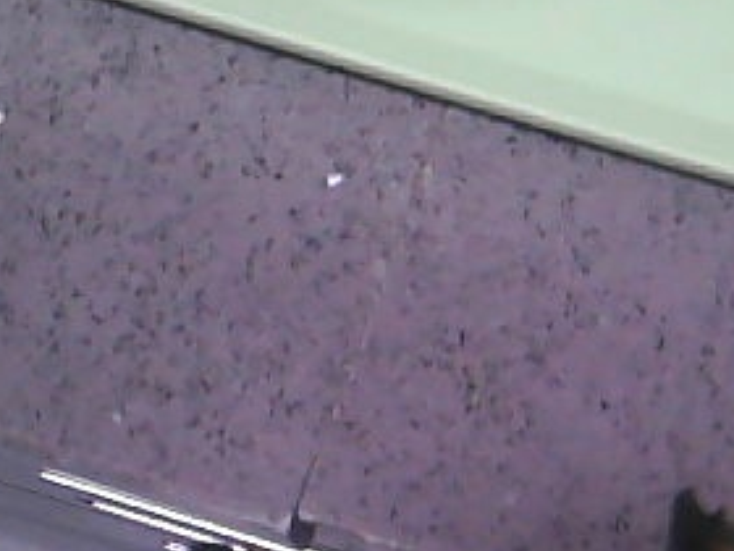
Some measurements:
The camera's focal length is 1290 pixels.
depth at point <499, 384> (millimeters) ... 303
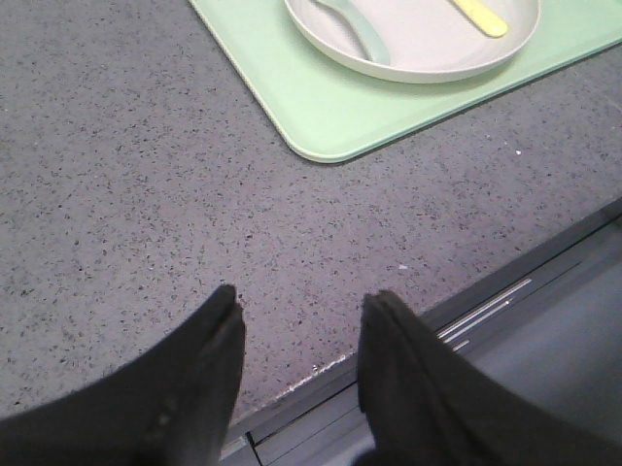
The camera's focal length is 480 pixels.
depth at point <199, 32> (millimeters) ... 420
